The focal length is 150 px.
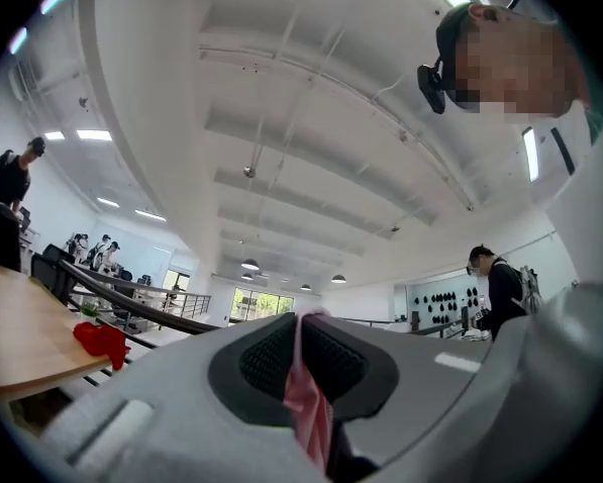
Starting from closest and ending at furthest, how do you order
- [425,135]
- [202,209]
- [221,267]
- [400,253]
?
1. [425,135]
2. [202,209]
3. [400,253]
4. [221,267]

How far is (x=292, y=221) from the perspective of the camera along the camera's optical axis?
5.749 metres

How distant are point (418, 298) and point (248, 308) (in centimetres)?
844.9

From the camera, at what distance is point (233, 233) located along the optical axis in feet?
21.443

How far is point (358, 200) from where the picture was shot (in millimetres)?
4360

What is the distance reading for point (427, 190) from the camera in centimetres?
331.0

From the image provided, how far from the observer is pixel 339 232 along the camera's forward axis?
240.25 inches

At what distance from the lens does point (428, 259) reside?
4.475m

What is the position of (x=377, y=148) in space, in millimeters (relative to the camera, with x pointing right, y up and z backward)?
(1534, 1876, -2615)

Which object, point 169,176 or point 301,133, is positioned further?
point 301,133

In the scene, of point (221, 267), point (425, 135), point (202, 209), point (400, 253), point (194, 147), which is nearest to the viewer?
point (425, 135)

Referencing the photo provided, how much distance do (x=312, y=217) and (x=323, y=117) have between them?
3.425 m

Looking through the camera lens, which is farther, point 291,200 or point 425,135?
point 291,200

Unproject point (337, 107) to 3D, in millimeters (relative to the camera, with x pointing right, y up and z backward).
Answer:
(621, 2234, -2026)

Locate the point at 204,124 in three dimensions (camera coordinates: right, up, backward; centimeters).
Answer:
(-191.6, 232.7, -226.3)

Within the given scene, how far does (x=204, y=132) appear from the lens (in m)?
2.485

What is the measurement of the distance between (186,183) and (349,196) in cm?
420.2

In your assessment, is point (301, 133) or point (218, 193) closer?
point (301, 133)

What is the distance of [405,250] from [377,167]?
3.910 meters

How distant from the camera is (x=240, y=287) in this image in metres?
7.526

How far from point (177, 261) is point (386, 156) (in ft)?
26.802

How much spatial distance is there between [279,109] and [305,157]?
107.5 centimetres

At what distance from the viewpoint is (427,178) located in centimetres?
295.9
